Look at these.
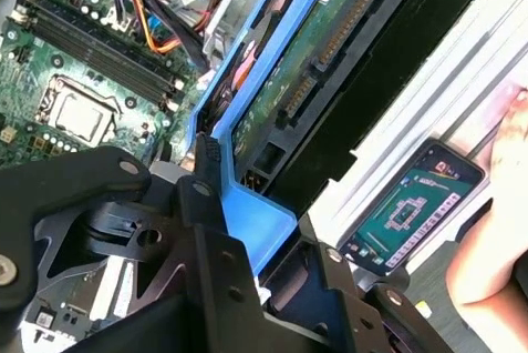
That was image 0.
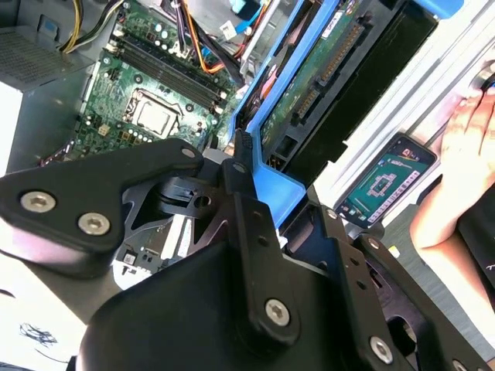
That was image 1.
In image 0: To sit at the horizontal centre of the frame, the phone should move left.
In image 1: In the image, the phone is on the right.
